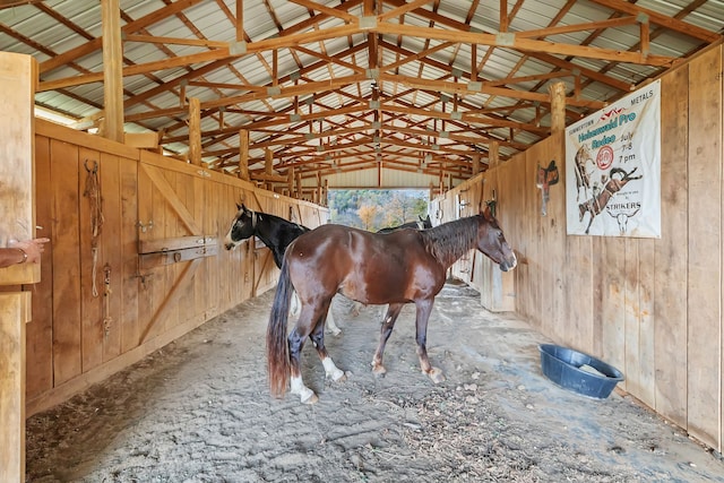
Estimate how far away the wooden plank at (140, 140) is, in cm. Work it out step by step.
Opposite edges: (124, 140), (159, 140)
Real size ≈ 35.6 cm
Size in pixels = 159 − 124 = 35 px
Focal length ≈ 320 px
Distance = focal length × real size ÷ size in pixels = 320 × 35.6 ÷ 35 = 325.5 cm
